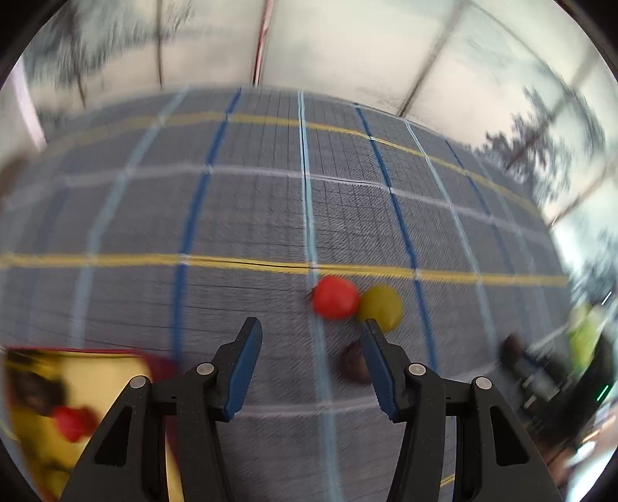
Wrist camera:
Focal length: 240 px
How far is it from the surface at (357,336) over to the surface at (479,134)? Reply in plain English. Looks like 89.5 cm.
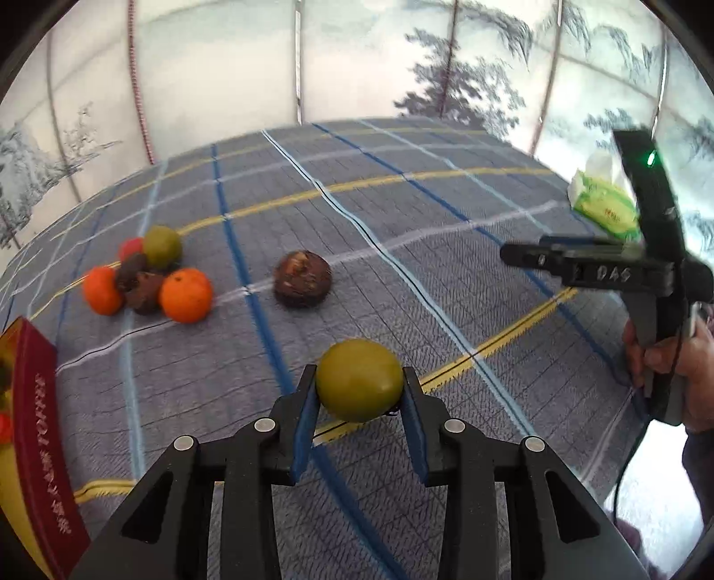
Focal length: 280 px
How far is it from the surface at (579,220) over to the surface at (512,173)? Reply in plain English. Looks like 14.0 cm.
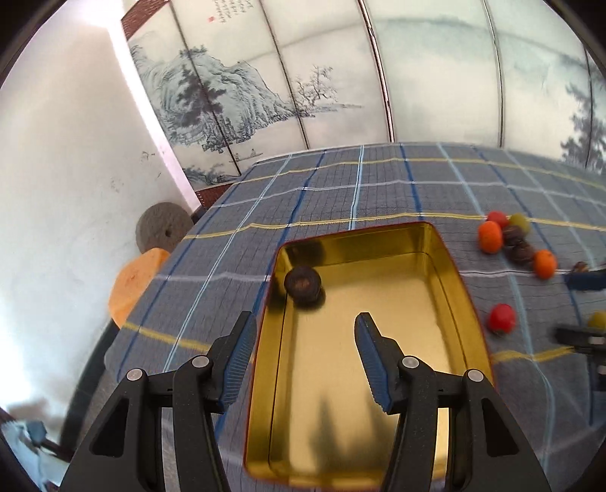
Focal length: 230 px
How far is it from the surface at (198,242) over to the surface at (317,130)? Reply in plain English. Looks like 90.2 cm.
